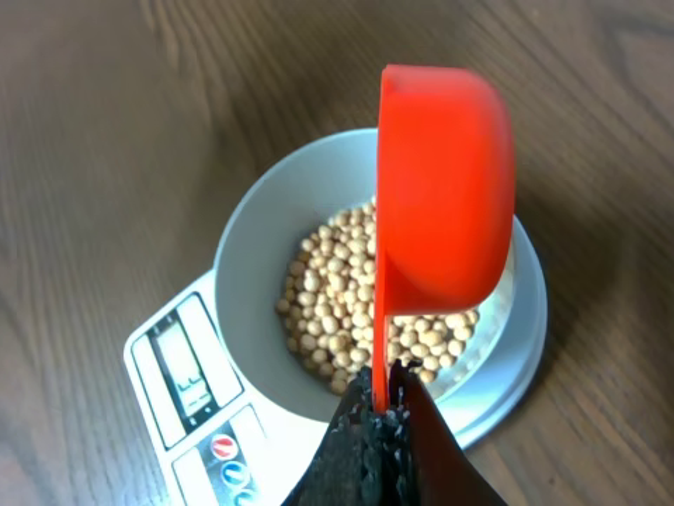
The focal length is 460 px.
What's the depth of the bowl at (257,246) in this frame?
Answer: Around 0.208m.
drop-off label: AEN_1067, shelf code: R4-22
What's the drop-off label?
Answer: The drop-off label is AEN_1067.
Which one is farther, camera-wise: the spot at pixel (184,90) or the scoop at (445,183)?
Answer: The spot at pixel (184,90).
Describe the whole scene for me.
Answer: A white digital kitchen scale sits on a dark wood-grain table with a pale bowl on top of it. The bowl holds a layer of round beige beans or similar pellets. A dark gripper at the bottom edge holds a bright red-orange scoop over the bowl.
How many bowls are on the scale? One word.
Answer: One
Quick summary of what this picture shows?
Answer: A gripper is holding a red-orange scoop above a bowl of small beige round pieces on a digital scale.
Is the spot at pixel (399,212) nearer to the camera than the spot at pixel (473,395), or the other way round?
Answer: The spot at pixel (399,212).
